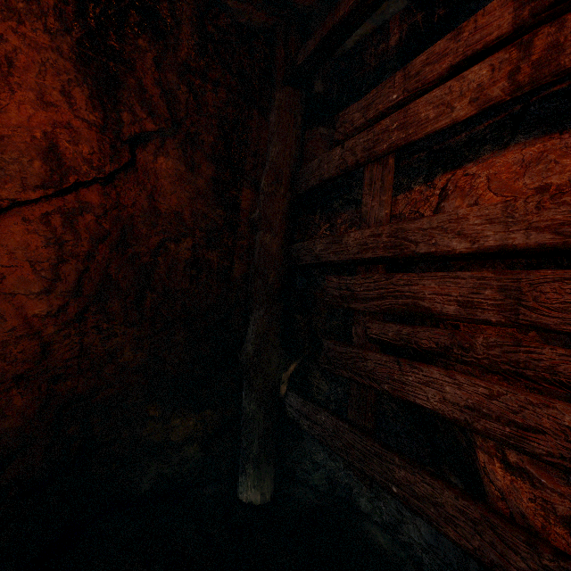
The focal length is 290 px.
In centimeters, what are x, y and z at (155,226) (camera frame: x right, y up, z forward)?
(-116, 53, 255)

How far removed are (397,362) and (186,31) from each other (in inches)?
129

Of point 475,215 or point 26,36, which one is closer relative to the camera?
point 475,215

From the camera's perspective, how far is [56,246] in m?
1.96

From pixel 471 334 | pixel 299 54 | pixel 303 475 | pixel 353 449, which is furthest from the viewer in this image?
pixel 303 475

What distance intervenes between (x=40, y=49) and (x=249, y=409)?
3172 mm

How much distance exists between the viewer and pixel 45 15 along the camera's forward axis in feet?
6.48

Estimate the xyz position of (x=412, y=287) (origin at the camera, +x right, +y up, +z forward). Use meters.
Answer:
(0.71, -0.01, 1.60)

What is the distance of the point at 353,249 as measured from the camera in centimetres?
200

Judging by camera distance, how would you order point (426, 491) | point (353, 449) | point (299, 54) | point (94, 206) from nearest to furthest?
point (426, 491)
point (353, 449)
point (94, 206)
point (299, 54)

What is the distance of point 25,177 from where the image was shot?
1857 mm

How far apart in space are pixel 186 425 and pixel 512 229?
292cm

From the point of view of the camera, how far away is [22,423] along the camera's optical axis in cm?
186

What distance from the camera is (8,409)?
1809mm

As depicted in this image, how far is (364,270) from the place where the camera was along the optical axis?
6.54 ft

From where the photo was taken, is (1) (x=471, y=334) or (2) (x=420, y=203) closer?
(1) (x=471, y=334)

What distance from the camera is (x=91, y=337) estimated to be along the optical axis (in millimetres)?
2215

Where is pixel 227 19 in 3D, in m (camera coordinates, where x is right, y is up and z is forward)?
(-0.56, 2.56, 2.74)

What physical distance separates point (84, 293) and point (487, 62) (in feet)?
9.18

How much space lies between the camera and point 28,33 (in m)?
1.92

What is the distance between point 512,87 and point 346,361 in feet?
5.54

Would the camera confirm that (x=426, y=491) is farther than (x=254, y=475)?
No

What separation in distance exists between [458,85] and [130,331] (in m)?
2.83
